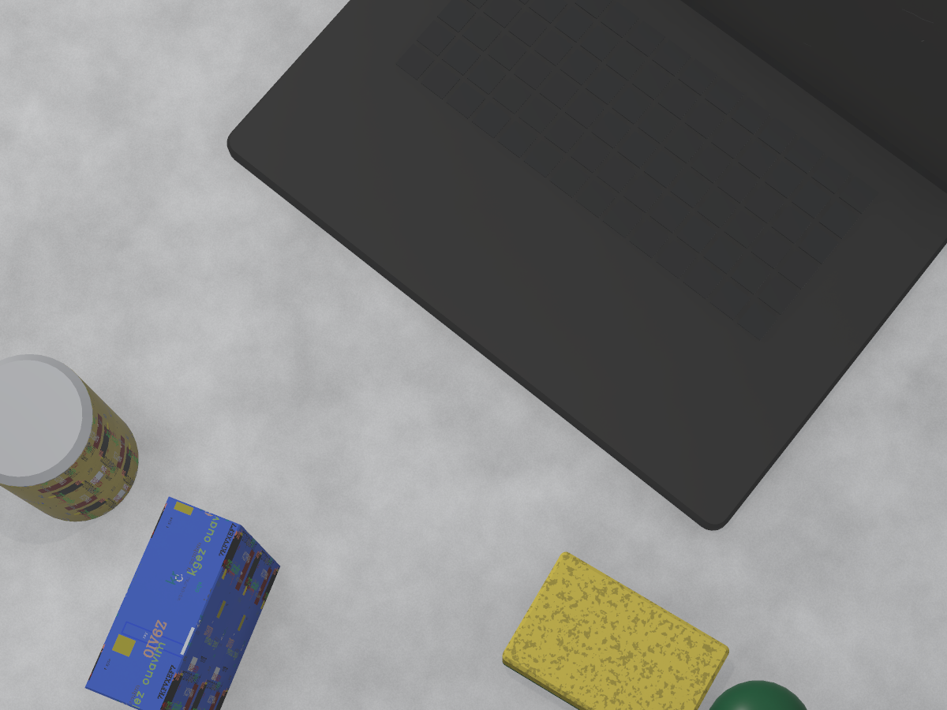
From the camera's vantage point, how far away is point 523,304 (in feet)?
3.175

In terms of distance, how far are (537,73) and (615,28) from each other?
53mm

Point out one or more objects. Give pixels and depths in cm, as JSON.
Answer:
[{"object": "laptop", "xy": [633, 200], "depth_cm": 98.1}, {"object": "box", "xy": [185, 614], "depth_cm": 78.7}]

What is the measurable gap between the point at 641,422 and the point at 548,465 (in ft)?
0.185

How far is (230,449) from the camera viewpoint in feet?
3.155

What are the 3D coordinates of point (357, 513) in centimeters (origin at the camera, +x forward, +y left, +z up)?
(95.2, 6.3, -8.7)

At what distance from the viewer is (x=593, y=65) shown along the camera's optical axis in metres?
1.001

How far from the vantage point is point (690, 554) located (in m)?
0.945

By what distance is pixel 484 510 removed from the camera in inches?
37.47

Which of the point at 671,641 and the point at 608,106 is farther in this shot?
the point at 608,106

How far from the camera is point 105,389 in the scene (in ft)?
3.185

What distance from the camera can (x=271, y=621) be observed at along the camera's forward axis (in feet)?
3.079

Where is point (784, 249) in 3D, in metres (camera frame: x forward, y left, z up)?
(0.973, -0.175, 0.059)

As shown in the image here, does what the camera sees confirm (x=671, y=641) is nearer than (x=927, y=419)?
Yes

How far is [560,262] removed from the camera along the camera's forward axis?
3.194ft

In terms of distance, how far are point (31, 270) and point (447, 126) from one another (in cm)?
25.1

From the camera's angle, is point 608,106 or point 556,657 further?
point 608,106

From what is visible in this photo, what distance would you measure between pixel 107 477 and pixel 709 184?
37.0 cm
